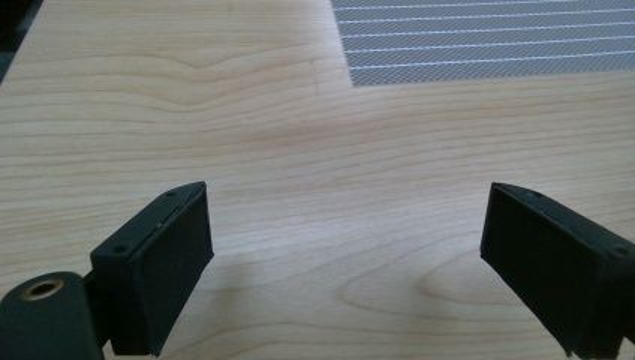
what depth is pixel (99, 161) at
135 mm from the camera.
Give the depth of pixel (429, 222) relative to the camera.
It's roughly 127 mm from the lens.
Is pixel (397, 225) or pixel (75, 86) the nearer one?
Going with pixel (397, 225).
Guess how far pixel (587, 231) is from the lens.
It's roughly 66 mm from the lens.
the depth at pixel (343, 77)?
165 mm from the camera.
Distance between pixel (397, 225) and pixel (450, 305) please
About 33 mm.
